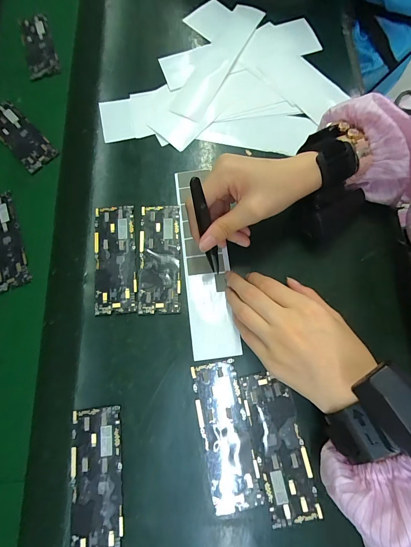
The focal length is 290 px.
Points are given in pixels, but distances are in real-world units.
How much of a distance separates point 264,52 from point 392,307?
366mm

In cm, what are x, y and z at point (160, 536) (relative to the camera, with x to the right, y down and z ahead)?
(-4.0, 23.1, 25.6)

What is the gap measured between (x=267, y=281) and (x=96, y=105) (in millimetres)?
323

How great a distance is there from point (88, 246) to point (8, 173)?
0.154 meters

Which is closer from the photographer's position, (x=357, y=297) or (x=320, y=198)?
(x=320, y=198)

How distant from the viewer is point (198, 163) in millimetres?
357

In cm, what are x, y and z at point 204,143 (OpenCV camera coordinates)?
(-0.2, -16.2, 36.1)

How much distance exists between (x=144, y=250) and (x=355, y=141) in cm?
23.4

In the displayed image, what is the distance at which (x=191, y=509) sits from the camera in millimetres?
260

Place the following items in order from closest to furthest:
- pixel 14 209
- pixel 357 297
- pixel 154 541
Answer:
pixel 154 541, pixel 357 297, pixel 14 209

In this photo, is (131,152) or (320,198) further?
(131,152)

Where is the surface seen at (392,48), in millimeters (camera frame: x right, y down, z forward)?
(358, -431, 556)

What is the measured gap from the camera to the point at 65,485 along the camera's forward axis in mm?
259

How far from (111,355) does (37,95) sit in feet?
1.197

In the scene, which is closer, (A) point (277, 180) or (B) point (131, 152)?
(A) point (277, 180)

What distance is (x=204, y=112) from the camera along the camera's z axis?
14.58 inches

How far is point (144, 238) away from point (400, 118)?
270mm

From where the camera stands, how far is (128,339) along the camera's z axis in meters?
0.299

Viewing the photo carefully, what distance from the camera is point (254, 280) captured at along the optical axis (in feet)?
0.924

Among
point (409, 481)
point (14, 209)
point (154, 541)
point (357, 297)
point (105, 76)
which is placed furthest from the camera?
point (105, 76)

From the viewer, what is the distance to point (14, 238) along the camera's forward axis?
0.336m

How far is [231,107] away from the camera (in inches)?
14.55

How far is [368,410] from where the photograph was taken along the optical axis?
0.211 m
